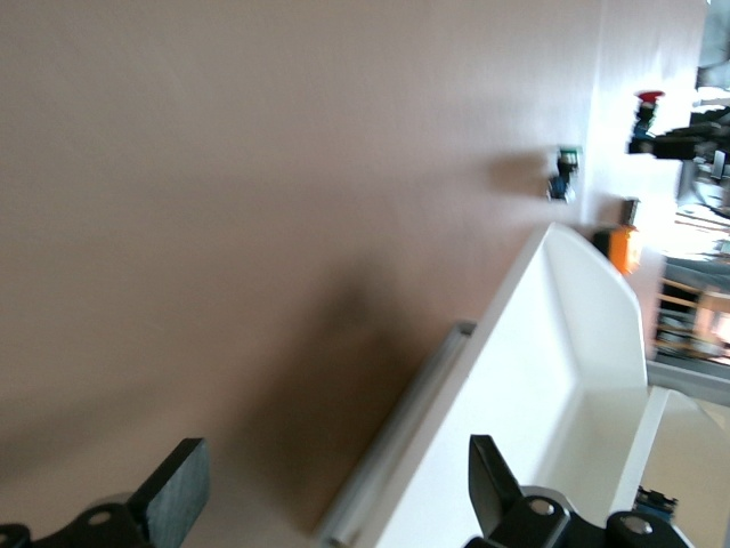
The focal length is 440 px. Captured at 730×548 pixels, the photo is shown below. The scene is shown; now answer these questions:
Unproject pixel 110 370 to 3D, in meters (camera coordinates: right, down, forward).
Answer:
(-0.151, 0.054, 0.257)

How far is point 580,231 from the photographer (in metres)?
0.769

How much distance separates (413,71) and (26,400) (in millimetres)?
372

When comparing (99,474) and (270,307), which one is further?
(270,307)

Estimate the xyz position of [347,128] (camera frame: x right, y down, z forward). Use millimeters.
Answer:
(-17, -120, 353)

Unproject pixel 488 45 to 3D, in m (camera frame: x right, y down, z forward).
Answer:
(0.129, -0.250, 0.470)

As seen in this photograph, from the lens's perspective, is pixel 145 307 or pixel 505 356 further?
pixel 505 356

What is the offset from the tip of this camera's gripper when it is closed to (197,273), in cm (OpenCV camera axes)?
(-10.0, -6.6, 12.1)

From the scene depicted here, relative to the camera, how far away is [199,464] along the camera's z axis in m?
0.144

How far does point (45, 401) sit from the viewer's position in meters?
0.236

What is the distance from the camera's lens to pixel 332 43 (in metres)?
0.329

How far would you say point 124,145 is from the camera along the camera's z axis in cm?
24.2

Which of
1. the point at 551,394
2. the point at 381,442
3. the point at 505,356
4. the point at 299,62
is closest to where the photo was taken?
the point at 299,62

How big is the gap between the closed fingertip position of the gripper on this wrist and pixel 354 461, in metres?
0.291

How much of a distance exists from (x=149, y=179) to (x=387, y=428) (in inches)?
12.60

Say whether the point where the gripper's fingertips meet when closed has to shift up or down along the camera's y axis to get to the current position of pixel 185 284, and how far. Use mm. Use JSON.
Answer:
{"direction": "up", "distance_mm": 59}

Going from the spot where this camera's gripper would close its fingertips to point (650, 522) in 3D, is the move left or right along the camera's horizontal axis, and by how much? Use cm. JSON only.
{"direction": "right", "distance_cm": 7.1}

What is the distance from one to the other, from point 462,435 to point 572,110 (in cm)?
55.3

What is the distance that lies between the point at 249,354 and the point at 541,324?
239 mm

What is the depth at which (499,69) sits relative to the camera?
0.494 meters

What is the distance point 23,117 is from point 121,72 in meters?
0.053

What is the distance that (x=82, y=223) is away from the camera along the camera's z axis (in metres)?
0.234

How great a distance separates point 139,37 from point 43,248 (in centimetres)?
12.4

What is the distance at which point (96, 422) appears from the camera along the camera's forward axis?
0.256m

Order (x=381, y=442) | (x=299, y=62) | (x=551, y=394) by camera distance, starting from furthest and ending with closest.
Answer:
(x=381, y=442) > (x=551, y=394) > (x=299, y=62)

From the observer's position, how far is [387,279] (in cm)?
42.2

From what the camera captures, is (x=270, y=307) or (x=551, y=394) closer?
(x=270, y=307)
